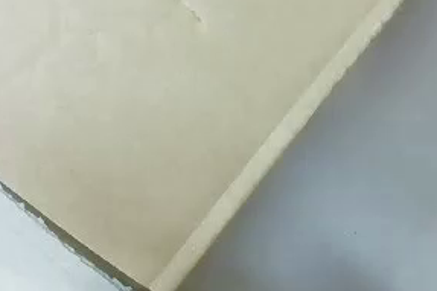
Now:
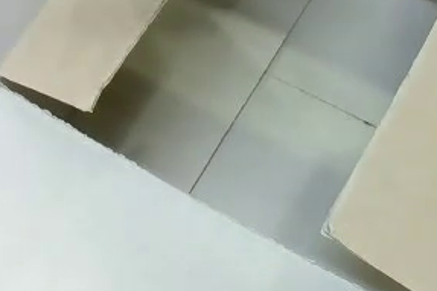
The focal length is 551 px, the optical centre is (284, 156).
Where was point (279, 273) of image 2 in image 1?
out of view
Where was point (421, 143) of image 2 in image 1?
out of view
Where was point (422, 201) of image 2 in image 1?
out of view
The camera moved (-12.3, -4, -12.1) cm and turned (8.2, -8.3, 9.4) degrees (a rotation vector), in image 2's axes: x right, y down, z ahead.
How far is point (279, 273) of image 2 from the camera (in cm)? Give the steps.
In image 1: out of view, so can't triangulate
Estimated depth ≈ 28.1 cm
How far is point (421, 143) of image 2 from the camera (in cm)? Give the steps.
In image 1: out of view, so can't triangulate
Estimated depth ≈ 25.5 cm
